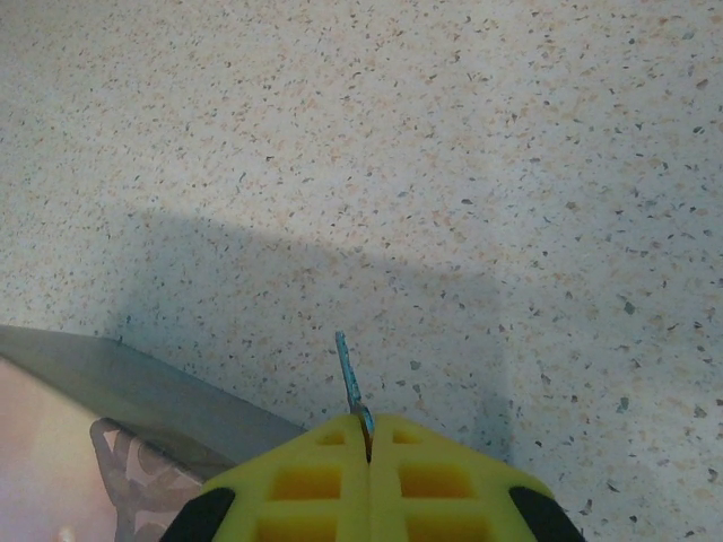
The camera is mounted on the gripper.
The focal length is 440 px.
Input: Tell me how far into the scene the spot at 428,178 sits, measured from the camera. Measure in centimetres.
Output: 19.2
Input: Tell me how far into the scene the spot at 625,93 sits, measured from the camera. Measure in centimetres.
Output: 16.7
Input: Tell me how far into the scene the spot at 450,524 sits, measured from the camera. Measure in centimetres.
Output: 5.9
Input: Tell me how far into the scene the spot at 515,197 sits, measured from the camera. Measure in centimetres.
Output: 17.5
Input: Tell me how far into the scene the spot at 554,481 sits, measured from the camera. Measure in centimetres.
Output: 14.6
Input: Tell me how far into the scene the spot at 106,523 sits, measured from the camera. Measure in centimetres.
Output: 11.5
